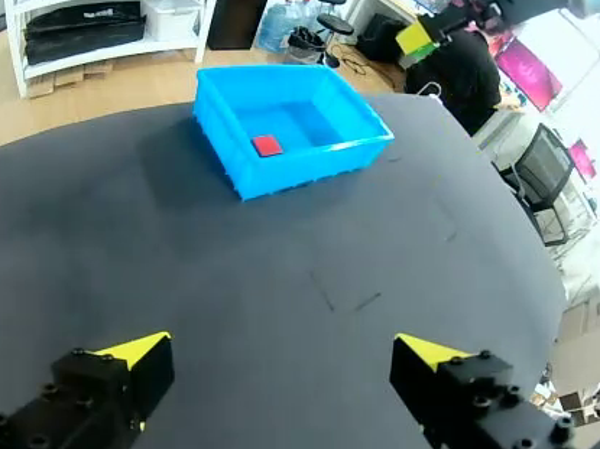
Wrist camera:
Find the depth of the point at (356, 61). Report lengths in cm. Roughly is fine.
Maybe 242 centimetres.

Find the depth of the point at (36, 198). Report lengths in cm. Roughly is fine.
Estimated at 23 centimetres.

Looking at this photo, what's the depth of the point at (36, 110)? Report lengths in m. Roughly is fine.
Roughly 1.02 metres.

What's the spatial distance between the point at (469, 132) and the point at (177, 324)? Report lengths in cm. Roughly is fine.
The distance is about 231 centimetres.

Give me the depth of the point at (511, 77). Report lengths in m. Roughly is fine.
It's roughly 1.94 metres from the lens.

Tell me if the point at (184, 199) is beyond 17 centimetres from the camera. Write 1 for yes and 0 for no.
1

